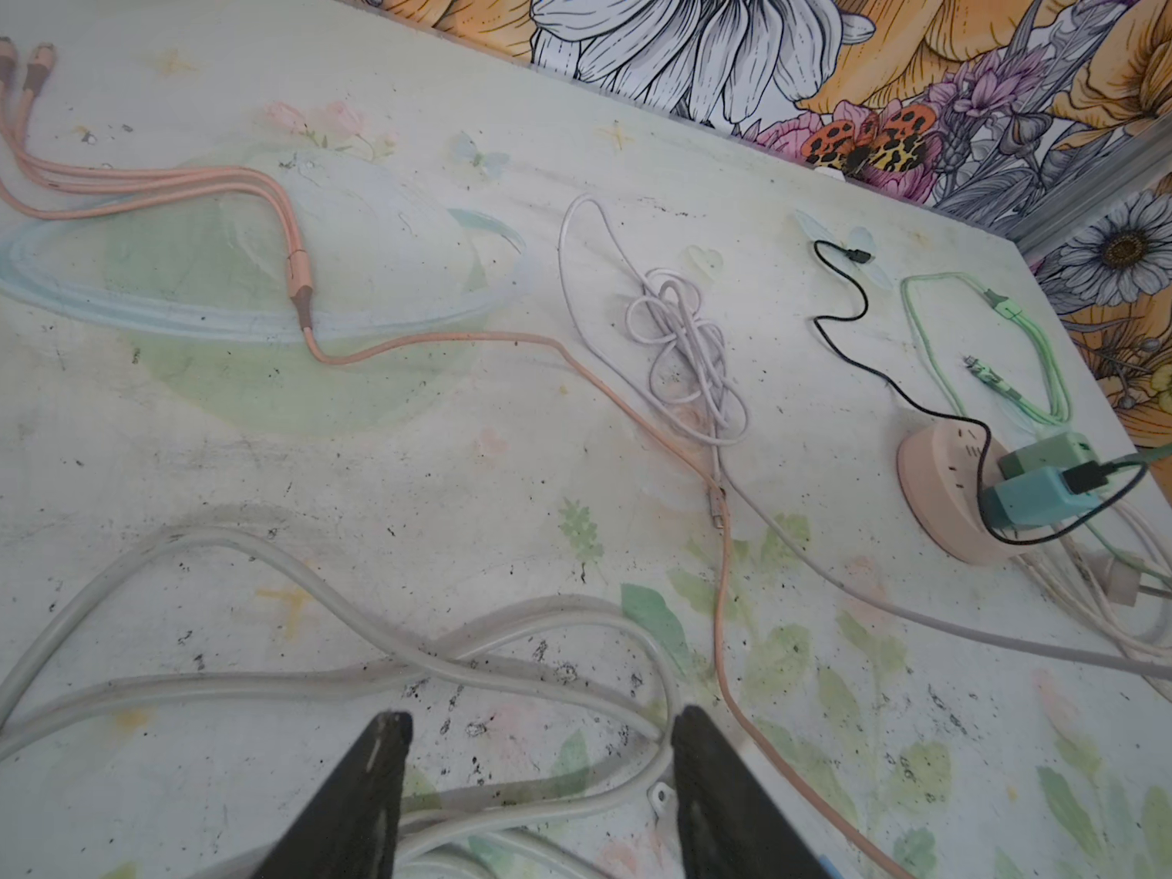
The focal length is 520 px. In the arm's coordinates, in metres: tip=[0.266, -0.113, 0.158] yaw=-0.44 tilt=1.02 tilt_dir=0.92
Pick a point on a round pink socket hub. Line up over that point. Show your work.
Round pink socket hub: pixel (958, 496)
Spot straight below the gripper: (420, 755)
Error right in the picture ≈ 0.351 m
Error up in the picture ≈ 0.146 m
Picture right, in the arm's axes = (cos(yaw), sin(yaw)) = (cos(-0.44), sin(-0.44)) = (0.905, -0.426)
Picture up, in the arm's axes = (-sin(yaw), cos(yaw)) = (0.426, 0.905)
Move = error right * picture right + error up * picture up = 0.351 * (0.905, -0.426) + 0.146 * (0.426, 0.905) = (0.380, -0.017) m
New position = tip + move = (0.266, -0.113) + (0.380, -0.017) = (0.646, -0.130) m
Distance to move = sqrt(0.380^2 + (-0.017)^2) = 0.380 m
Already lined up (within 0.02 m)? 0.380 >= 0.02, so no
